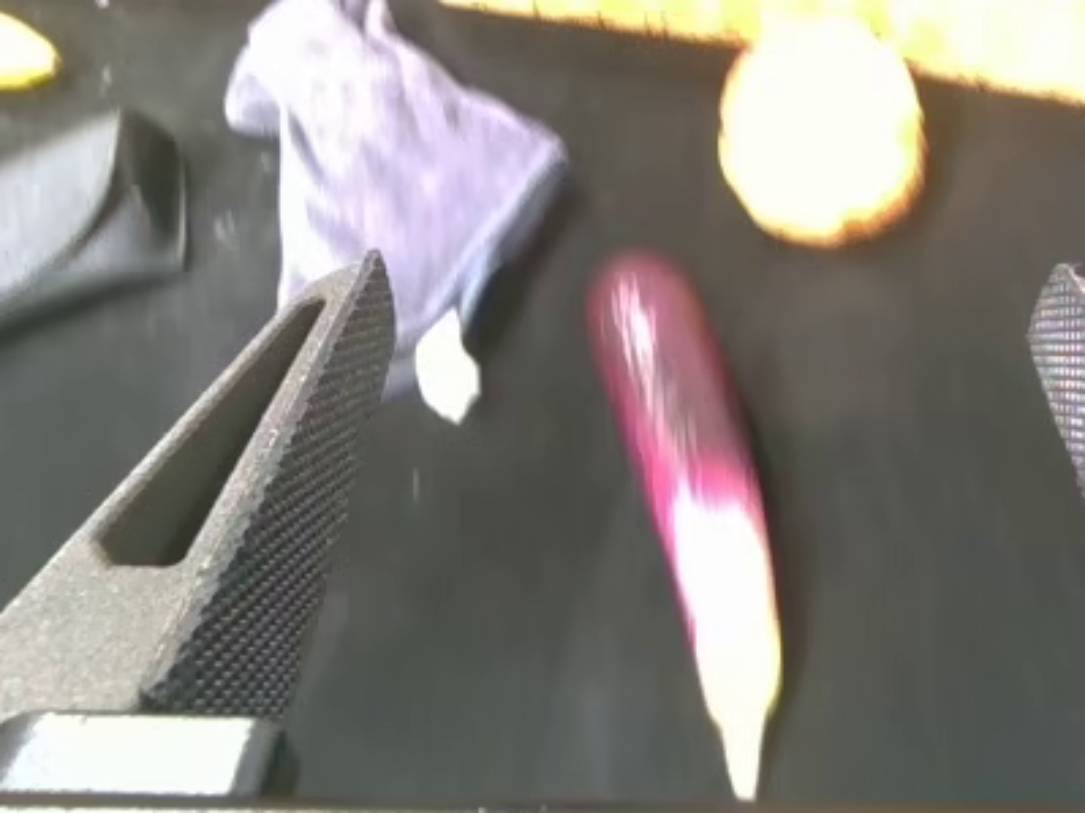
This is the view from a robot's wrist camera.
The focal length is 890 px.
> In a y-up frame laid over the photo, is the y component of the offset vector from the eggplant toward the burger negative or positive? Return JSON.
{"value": "positive"}
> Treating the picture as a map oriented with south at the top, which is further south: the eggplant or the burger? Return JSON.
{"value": "the burger"}
